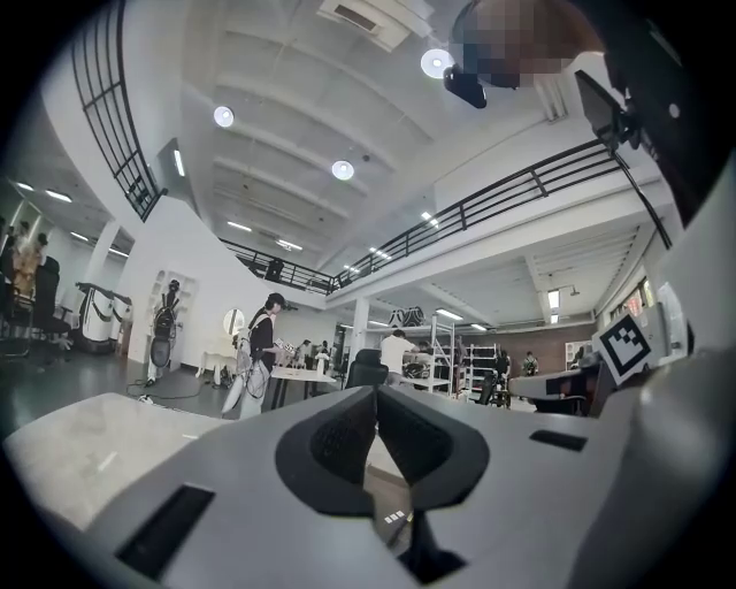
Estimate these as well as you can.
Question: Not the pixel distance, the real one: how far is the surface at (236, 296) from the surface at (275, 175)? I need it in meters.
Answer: 4.22m.

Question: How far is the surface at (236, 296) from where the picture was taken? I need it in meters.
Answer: 3.36m.

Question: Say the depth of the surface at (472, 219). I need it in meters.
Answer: 2.42m.

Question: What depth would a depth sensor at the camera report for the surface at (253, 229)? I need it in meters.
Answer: 6.77m.

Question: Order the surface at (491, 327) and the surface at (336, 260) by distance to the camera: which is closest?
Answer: The surface at (491, 327).

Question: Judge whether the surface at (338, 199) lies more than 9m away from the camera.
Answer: No.

